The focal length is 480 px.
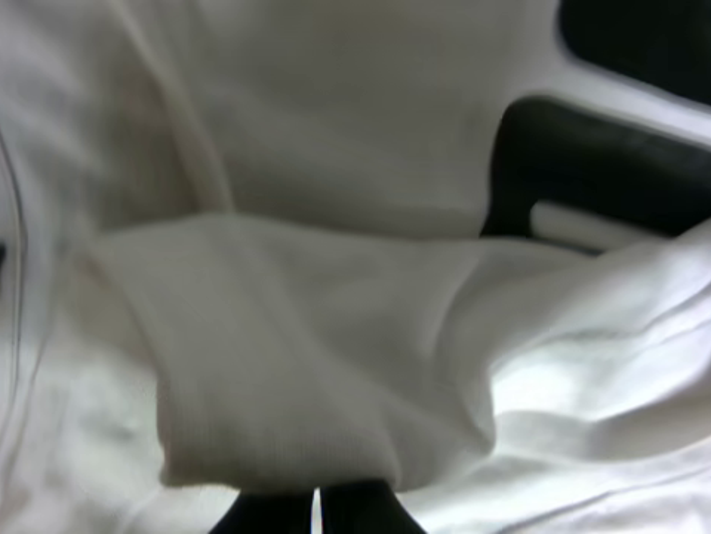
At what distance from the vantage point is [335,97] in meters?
0.090

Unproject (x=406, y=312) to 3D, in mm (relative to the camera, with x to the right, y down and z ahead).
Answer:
(11, 10, 103)

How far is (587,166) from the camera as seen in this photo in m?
0.102

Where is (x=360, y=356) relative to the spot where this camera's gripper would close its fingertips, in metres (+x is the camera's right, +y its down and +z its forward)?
(0.010, -0.015, 0.007)

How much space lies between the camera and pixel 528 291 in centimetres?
10.7

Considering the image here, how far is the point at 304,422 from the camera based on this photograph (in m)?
0.088

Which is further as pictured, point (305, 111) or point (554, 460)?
point (554, 460)

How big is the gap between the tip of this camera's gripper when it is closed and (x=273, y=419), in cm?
1.0

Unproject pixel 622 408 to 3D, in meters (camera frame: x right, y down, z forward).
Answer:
(0.065, 0.034, 0.122)

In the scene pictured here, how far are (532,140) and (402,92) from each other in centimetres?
2.9

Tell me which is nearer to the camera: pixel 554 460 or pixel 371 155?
pixel 371 155

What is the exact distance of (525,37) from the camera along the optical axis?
0.298 feet

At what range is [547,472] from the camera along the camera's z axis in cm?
12.0

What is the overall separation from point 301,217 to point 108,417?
0.192 feet

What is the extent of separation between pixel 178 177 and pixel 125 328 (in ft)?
0.107

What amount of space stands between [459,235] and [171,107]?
0.062m

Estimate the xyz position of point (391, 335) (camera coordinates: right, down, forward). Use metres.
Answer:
(0.007, 0.015, 0.104)

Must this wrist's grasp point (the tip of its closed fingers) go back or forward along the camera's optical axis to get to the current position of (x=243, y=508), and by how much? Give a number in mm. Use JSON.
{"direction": "back", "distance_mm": 36}

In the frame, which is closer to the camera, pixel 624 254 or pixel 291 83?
pixel 291 83

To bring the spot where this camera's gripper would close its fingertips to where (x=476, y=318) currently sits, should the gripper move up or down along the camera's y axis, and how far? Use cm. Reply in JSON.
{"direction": "up", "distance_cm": 2.3}

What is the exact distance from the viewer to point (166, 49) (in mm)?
82

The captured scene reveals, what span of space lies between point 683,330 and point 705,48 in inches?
2.35

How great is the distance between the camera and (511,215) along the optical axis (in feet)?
0.341

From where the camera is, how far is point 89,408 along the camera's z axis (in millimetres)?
95
